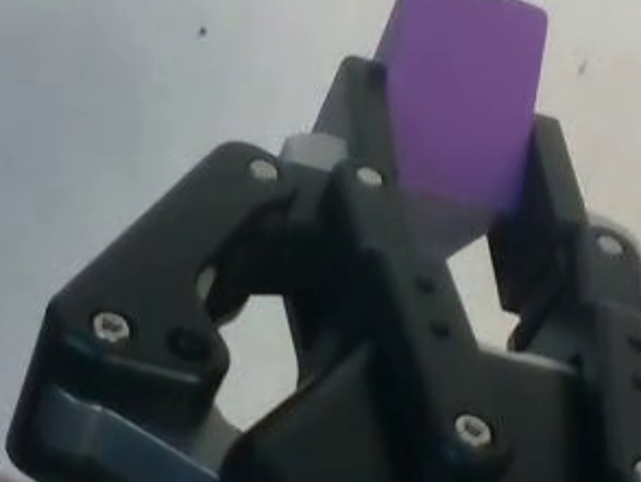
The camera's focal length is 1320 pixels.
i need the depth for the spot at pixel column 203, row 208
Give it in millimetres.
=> Approximately 179 millimetres.
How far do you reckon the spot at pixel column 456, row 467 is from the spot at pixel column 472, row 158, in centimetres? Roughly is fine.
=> Approximately 9 centimetres.
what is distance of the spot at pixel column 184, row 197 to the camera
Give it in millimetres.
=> Approximately 180 millimetres.
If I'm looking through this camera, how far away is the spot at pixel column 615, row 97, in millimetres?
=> Approximately 415 millimetres.
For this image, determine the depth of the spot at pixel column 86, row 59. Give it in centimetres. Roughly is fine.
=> Approximately 40 centimetres.
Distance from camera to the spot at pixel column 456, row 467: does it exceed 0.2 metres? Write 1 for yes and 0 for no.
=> 0
